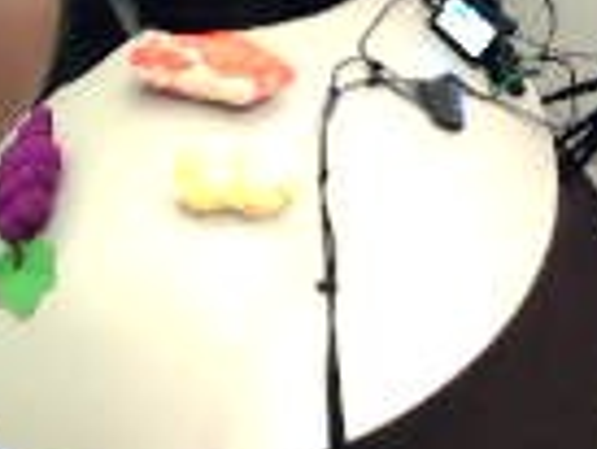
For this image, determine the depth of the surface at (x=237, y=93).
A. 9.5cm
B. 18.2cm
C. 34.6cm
C
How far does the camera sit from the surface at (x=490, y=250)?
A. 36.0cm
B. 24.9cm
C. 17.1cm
A
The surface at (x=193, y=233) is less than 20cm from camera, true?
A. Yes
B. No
B
